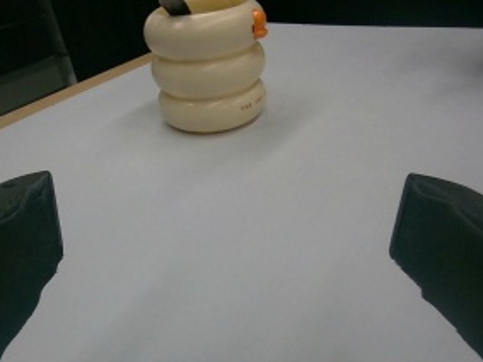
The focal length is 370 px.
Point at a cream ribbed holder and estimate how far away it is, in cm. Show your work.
Position in the image: (209, 62)
Edges: (152, 72), (262, 63)
Size in the image = sqrt((262 - 152)^2 + (72 - 63)^2) = 110 px
Real size: about 9.6 cm
Distance = focal length * real size / size in the image = 370 * 9.6 / 110 = 32.3 cm
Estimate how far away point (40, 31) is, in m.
1.76
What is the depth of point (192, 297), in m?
0.20
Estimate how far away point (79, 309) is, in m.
0.20
